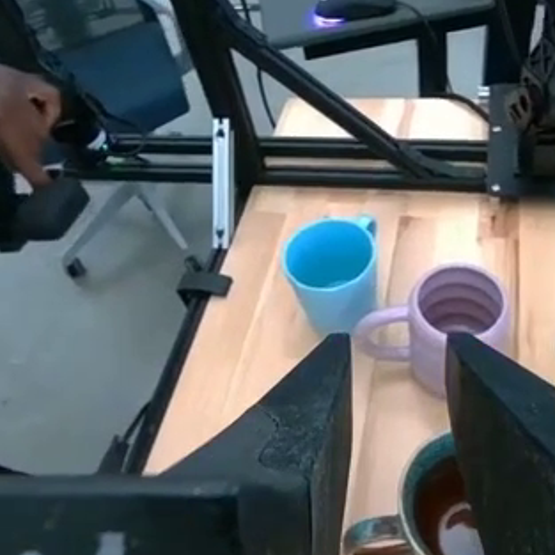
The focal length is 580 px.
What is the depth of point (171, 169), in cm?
77.8
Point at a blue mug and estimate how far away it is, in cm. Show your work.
Position in the image: (328, 250)
Edge pixels: (288, 278), (375, 273)
Size in pixels = sqrt((375 - 288)^2 + (278 - 273)^2) = 87 px
Actual size ≈ 8.6 cm
Depth = focal length * actual size / size in pixels = 580 * 8.6 / 87 = 57.3 cm
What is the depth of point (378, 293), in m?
0.620
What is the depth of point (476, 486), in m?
0.088
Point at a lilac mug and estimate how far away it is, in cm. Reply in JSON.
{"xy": [458, 298], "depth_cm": 51.4}
